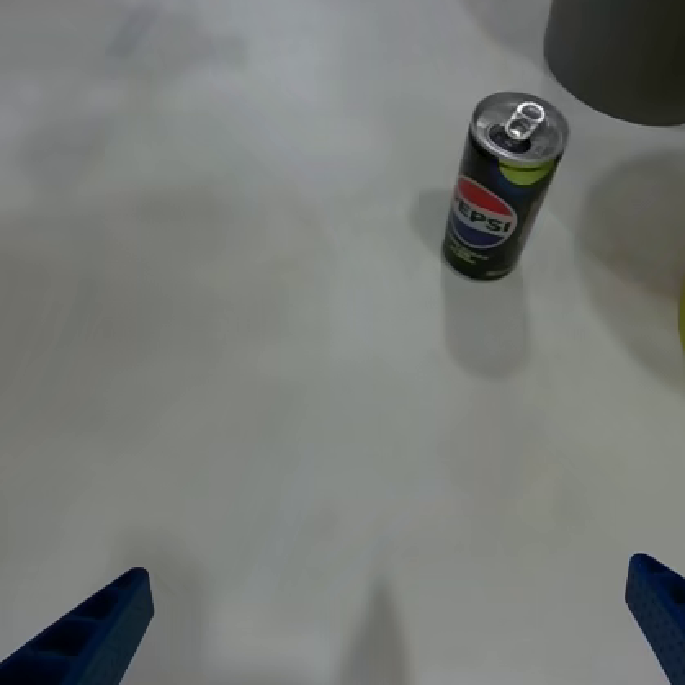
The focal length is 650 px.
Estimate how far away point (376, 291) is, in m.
0.399
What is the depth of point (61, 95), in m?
0.444
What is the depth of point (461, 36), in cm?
52.2
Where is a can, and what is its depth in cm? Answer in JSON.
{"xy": [507, 159], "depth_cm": 32.2}
